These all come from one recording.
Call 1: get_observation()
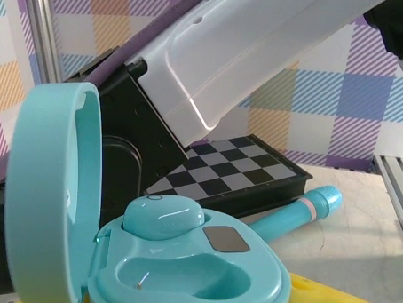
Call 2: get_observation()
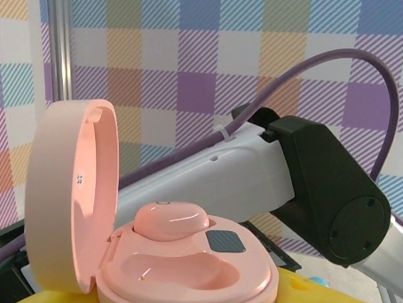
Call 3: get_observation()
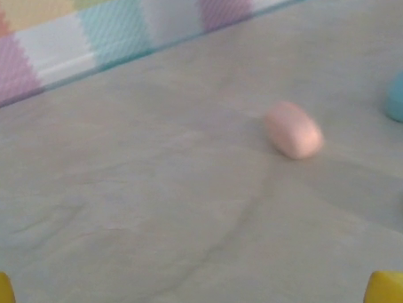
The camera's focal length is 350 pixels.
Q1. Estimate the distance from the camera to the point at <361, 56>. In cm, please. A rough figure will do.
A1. About 42 cm

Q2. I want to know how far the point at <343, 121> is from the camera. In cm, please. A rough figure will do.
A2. About 35 cm

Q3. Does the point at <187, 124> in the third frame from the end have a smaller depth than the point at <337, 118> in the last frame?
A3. Yes

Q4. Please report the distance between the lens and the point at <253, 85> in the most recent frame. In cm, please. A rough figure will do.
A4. About 41 cm

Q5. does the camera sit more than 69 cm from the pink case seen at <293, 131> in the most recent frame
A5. No

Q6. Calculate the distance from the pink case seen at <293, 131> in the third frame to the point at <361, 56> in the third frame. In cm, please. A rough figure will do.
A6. About 20 cm

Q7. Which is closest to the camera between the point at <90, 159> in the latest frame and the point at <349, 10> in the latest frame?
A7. The point at <90, 159> in the latest frame

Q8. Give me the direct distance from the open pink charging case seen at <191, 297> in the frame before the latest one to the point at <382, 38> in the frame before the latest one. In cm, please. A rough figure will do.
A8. About 72 cm

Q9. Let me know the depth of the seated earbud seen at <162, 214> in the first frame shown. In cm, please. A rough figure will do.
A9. About 8 cm

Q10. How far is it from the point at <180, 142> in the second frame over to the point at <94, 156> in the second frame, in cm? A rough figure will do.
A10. About 72 cm

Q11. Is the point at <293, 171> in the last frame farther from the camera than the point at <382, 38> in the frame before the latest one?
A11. No

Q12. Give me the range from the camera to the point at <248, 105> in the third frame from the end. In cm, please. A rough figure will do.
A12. About 75 cm

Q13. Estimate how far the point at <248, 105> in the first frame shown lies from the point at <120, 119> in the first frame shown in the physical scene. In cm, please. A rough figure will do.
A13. About 61 cm

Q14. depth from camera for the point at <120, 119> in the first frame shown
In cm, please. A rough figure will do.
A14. About 16 cm

